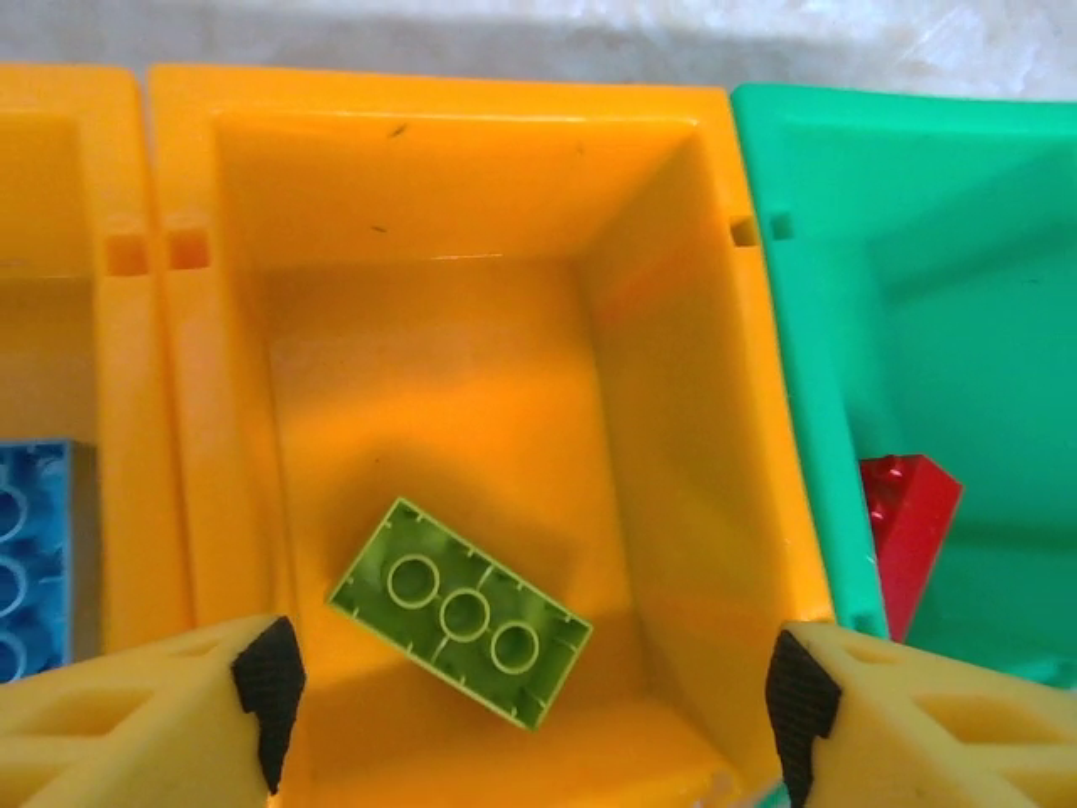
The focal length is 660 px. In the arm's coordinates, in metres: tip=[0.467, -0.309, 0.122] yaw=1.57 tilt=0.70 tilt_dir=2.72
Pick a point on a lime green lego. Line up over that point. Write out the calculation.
Lime green lego: pixel (458, 610)
Spot straight below the gripper: (432, 597)
Offset right in the picture ≈ 0.008 m
Offset up in the picture ≈ -0.004 m
Picture right, in the arm's axes = (cos(yaw), sin(yaw)) = (cos(1.57), sin(1.57)) = (0.001, 1.000)
Picture up, in the arm's axes = (-sin(yaw), cos(yaw)) = (-1.000, 0.001)
Move = offset right × picture right + offset up × picture up = 0.008 × (0.001, 1.000) + (-0.004) × (-1.000, 0.001) = (0.004, 0.008) m
Goal = tip + move = (0.467, -0.309) + (0.004, 0.008) = (0.471, -0.301) m
Distance to move = √(0.004² + 0.008²) = 0.009 m
Already lined up (within 0.02 m)? 0.009 < 0.02, so yes
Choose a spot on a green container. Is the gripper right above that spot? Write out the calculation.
Green container: pixel (909, 253)
Spot straight below the gripper: (432, 597)
Offset right in the picture ≈ 0.169 m
Offset up in the picture ≈ 0.114 m
Picture right, in the arm's axes = (cos(yaw), sin(yaw)) = (cos(1.57), sin(1.57)) = (0.001, 1.000)
Picture up, in the arm's axes = (-sin(yaw), cos(yaw)) = (-1.000, 0.001)
Move = offset right × picture right + offset up × picture up = 0.169 × (0.001, 1.000) + 0.114 × (-1.000, 0.001) = (-0.114, 0.169) m
Goal = tip + move = (0.467, -0.309) + (-0.114, 0.169) = (0.353, -0.140) m
Distance to move = √((-0.114)² + 0.169²) = 0.204 m
Lined up (within 0.02 m)? 0.204 ≥ 0.02, so no
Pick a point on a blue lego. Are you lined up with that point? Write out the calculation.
Blue lego: pixel (31, 547)
Spot straight below the gripper: (432, 597)
Offset right in the picture ≈ -0.089 m
Offset up in the picture ≈ 0.012 m
Picture right, in the arm's axes = (cos(yaw), sin(yaw)) = (cos(1.57), sin(1.57)) = (0.001, 1.000)
Picture up, in the arm's axes = (-sin(yaw), cos(yaw)) = (-1.000, 0.001)
Move = offset right × picture right + offset up × picture up = -0.089 × (0.001, 1.000) + 0.012 × (-1.000, 0.001) = (-0.012, -0.089) m
Goal = tip + move = (0.467, -0.309) + (-0.012, -0.089) = (0.455, -0.398) m
Distance to move = √((-0.012)² + (-0.089)²) = 0.090 m
Lined up (within 0.02 m)? 0.090 ≥ 0.02, so no
